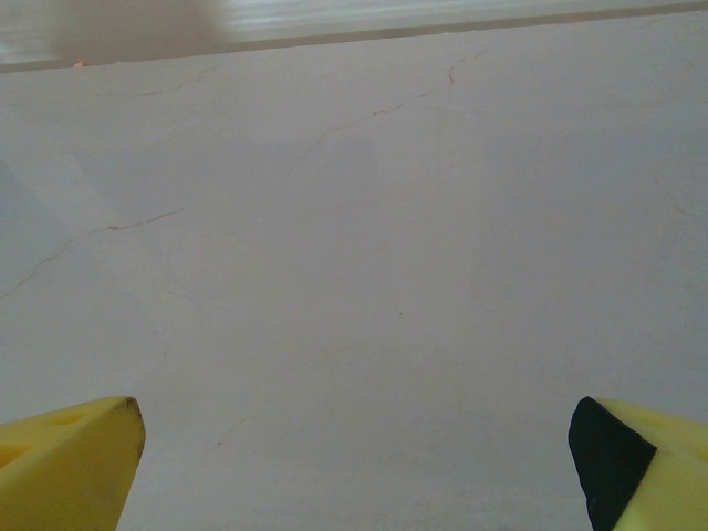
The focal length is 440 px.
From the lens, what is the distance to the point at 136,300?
22.5 cm

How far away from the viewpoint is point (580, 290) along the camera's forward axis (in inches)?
7.52

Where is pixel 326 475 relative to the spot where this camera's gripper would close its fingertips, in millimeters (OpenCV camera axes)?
(-10, 43, 63)

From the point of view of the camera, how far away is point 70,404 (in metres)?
0.191

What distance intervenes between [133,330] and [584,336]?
0.678ft

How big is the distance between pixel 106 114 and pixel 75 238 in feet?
0.503

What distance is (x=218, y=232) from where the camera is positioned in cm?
24.9

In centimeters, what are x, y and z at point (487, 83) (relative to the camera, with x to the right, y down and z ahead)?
(9.7, -13.0, 30.8)

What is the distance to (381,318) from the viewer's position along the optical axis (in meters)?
0.197

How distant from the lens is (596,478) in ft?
0.279

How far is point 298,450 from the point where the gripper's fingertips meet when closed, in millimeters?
83

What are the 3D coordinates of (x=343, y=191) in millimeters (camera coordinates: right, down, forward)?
(-5, -43, 256)

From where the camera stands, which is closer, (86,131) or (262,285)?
(262,285)

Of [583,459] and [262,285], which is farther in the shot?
[262,285]

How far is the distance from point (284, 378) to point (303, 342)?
0.73 inches

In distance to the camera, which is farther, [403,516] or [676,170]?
[676,170]

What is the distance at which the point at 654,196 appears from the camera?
0.220 metres

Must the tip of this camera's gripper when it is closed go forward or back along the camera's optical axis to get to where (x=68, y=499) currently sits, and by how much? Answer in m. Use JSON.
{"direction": "back", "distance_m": 0.022}

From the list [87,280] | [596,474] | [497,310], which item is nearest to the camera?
[596,474]

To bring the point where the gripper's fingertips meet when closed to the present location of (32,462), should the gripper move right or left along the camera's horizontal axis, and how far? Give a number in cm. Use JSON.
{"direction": "left", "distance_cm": 4.9}

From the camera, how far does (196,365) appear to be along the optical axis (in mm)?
195

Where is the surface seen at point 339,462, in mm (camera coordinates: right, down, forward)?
(-5, 73, 160)

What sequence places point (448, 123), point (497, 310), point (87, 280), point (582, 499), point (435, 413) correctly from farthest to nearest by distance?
point (448, 123) > point (87, 280) > point (497, 310) > point (435, 413) > point (582, 499)

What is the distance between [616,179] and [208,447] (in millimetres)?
238

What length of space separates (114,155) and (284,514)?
284 millimetres

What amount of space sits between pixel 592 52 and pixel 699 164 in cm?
13.4

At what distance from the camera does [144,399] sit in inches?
7.39
